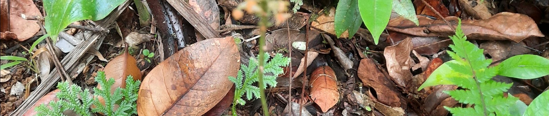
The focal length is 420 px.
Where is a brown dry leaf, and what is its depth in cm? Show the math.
Position in the image: (472, 27)
Edge pixels: (387, 26), (539, 30)
Size in pixels = sqrt((539 - 387)^2 + (30 - 26)^2) = 152 px
Physical size ≈ 21.6 cm
Distance from the camera = focal length * physical size / size in pixels = 420 * 21.6 / 152 = 59.7 cm
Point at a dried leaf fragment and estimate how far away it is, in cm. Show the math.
Position in the image: (324, 88)
Edge pixels: (322, 66), (326, 110)
Size in pixels = sqrt((326 - 322)^2 + (110 - 66)^2) = 44 px
Physical size ≈ 5.9 cm
Distance from the camera = focal length * physical size / size in pixels = 420 * 5.9 / 44 = 56.3 cm
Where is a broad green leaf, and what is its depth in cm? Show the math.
Position in the image: (442, 75)
Edge pixels: (417, 89), (460, 63)
Size in pixels = sqrt((460 - 417)^2 + (89 - 63)^2) = 50 px
Physical size ≈ 6.1 cm
Distance from the camera = focal length * physical size / size in pixels = 420 * 6.1 / 50 = 51.2 cm
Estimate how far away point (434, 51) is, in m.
0.630
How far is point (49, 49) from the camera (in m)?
0.615
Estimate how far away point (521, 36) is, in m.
0.590
